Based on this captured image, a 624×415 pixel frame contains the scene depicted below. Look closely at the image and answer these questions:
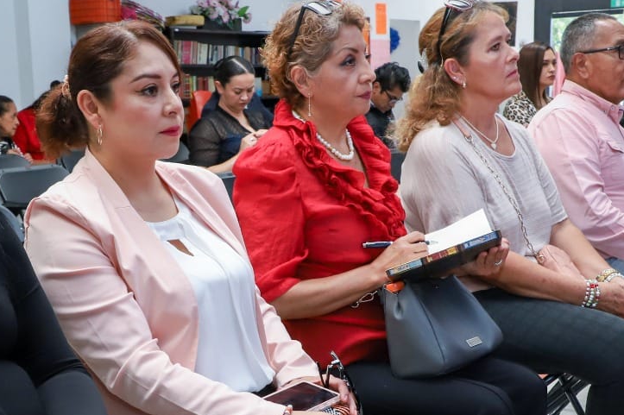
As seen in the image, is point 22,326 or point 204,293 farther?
point 204,293

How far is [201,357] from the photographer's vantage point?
166 cm

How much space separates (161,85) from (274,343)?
0.51 meters

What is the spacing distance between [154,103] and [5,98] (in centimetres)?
552

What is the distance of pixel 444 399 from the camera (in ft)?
6.24

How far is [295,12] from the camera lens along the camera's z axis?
2.22 metres

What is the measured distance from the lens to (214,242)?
1.78 metres

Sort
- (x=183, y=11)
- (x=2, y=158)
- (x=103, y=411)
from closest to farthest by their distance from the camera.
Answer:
1. (x=103, y=411)
2. (x=2, y=158)
3. (x=183, y=11)

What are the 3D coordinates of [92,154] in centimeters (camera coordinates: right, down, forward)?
(-39, -10, 174)

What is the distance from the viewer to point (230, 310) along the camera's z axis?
171 centimetres

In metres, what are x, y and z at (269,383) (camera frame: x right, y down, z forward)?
(-0.08, 0.32, 1.77)

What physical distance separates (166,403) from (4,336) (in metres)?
0.31

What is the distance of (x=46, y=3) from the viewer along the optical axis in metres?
9.20

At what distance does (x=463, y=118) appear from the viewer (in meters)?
2.46

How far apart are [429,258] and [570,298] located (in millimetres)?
666

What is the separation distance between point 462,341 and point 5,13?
8044 millimetres

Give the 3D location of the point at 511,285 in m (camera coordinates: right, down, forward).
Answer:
(0.47, 0.19, 2.39)

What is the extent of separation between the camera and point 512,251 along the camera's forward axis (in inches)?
95.7

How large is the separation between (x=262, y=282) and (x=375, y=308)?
25cm

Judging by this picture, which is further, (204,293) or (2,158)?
(2,158)

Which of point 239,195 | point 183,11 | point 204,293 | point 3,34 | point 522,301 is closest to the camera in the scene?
point 204,293

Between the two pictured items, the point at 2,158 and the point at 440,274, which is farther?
the point at 2,158

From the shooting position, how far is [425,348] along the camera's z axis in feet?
6.27
